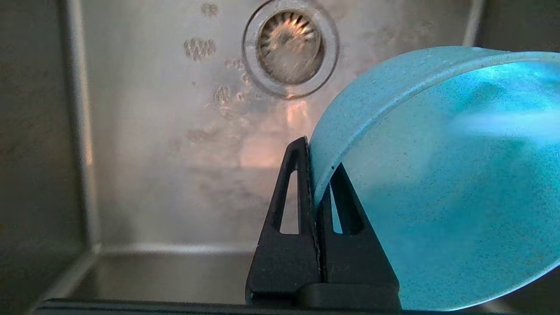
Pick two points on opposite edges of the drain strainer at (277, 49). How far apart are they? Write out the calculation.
True size ≈ 12.2 cm
Edges: (243, 49), (337, 49)
Size in the image = 337 - 243 = 94 px
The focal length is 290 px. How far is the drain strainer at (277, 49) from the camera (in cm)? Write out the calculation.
Depth = focal length × true size / size in the image = 290 × 12.2 / 94 = 37.6 cm
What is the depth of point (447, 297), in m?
0.140
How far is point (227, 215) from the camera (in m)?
0.388
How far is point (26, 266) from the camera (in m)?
0.238
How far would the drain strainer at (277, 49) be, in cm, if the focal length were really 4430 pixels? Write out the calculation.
Depth = focal length × true size / size in the image = 4430 × 12.2 / 94 = 575.0 cm
